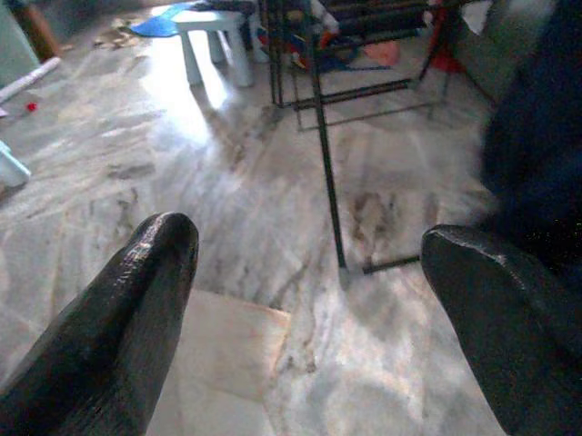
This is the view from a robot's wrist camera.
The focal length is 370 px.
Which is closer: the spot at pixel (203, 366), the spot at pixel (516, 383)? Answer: the spot at pixel (516, 383)
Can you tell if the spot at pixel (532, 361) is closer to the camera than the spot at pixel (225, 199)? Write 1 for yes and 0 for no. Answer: 1
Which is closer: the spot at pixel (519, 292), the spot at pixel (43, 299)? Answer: Should be the spot at pixel (519, 292).
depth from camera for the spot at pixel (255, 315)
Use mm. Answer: Depth: 851 millimetres.
